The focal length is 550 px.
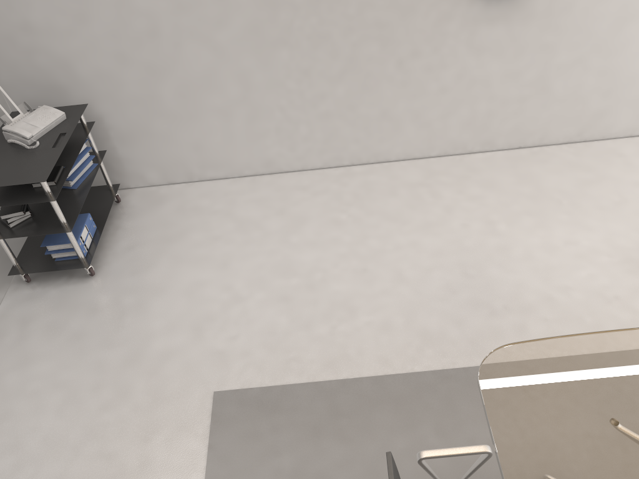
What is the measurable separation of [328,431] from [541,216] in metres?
2.24

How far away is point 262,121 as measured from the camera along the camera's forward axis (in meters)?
4.35

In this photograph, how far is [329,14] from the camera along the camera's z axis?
12.6 ft

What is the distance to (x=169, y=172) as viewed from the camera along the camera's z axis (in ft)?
15.2

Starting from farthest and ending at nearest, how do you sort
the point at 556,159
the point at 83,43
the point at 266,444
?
the point at 556,159
the point at 83,43
the point at 266,444

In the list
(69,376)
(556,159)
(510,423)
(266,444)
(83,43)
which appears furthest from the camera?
(556,159)

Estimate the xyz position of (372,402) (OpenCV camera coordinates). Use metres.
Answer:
(0.29, 0.88, 2.97)

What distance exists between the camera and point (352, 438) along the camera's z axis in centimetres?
283

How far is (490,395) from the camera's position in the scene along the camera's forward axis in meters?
2.14

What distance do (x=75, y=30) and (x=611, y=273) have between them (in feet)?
12.9

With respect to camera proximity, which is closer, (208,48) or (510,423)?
(510,423)

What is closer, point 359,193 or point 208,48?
point 208,48

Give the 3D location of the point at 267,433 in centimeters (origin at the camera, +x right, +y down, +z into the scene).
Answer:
(-27, 101, 289)

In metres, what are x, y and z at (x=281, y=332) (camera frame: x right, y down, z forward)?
(-0.23, 0.57, 3.39)

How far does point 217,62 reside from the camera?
4.01 meters

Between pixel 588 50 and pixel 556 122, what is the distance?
0.61 meters

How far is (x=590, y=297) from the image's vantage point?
11.1 ft

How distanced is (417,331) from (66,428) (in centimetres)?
205

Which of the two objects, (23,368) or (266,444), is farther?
(23,368)

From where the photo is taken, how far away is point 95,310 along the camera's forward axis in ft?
12.0

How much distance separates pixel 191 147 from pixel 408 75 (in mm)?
1801

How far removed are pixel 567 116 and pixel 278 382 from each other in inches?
125

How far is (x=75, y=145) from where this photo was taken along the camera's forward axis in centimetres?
389
